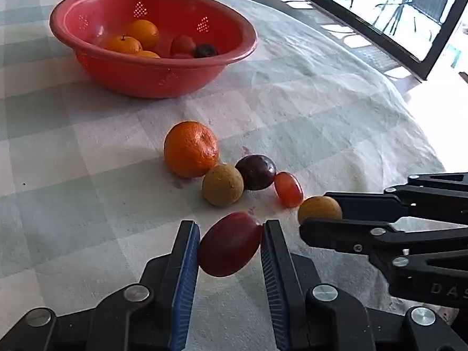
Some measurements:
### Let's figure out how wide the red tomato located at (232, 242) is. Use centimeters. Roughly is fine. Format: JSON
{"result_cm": 2}

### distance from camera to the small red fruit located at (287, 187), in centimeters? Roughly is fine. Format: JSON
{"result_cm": 23}

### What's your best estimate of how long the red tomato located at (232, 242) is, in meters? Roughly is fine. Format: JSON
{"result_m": 0.03}

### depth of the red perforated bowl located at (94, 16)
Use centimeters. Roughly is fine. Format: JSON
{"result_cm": 31}

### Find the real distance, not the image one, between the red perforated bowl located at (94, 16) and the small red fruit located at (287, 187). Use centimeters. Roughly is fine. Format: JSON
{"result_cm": 27}

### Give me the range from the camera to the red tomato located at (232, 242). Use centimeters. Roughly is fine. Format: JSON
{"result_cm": 12}

